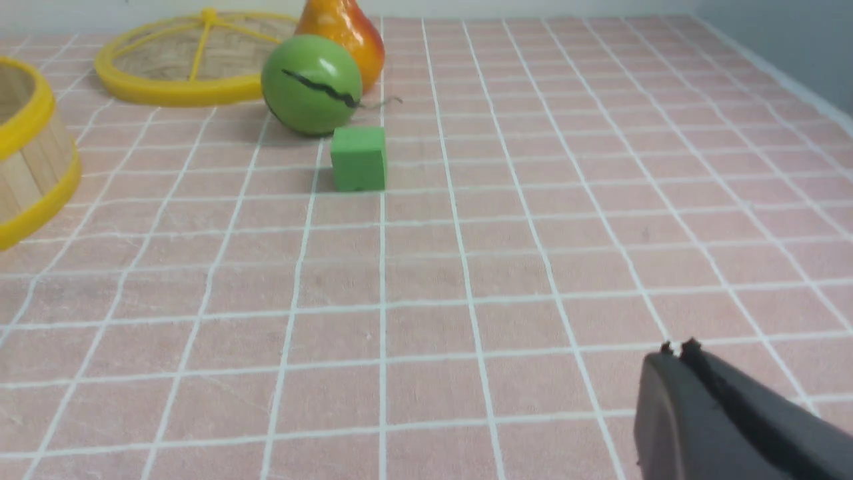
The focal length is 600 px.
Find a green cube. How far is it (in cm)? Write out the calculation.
Location: (360, 164)
Endpoints: (357, 126), (359, 190)
Size in pixels = √((359 - 357)² + (190 - 126)²) = 64 px
Actual size ≈ 4.4 cm
Distance from the camera = focal length · actual size / size in pixels = 600 · 4.4 / 64 = 41.2 cm
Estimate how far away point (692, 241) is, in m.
0.373
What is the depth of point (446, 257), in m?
0.362
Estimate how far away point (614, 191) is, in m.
0.419
